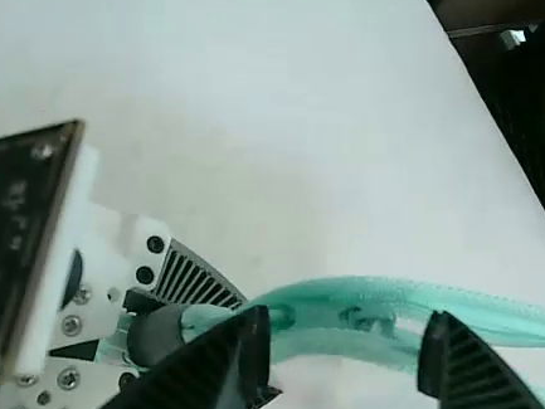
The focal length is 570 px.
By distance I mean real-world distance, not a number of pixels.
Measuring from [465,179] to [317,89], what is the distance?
0.483 ft

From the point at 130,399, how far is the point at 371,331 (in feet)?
0.239

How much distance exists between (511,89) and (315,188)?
44.6 cm

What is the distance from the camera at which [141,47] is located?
1.309 feet

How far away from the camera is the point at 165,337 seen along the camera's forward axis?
185 mm

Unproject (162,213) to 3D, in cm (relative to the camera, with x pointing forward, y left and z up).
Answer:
(35.6, 6.8, -0.6)

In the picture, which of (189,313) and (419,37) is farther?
(419,37)

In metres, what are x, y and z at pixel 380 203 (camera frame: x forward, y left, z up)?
(0.428, -0.082, 0.001)

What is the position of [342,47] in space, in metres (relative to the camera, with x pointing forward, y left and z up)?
(0.479, -0.059, 0.131)

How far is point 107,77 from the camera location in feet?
1.243

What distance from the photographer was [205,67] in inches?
16.30

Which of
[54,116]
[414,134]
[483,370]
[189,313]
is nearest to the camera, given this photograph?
[483,370]

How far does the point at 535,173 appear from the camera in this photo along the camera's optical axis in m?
0.677

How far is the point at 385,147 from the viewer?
453 mm

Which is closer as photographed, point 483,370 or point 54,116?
point 483,370

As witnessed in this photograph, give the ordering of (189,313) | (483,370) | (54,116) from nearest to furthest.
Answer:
(483,370), (189,313), (54,116)

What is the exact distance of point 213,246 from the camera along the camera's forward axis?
0.360 metres

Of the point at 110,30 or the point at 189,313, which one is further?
the point at 110,30

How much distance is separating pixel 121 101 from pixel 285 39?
149 millimetres

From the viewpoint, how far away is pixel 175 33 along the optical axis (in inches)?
16.35

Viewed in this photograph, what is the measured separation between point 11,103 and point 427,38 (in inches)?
14.15

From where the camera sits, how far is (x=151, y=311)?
196 mm

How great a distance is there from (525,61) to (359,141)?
1.262 ft
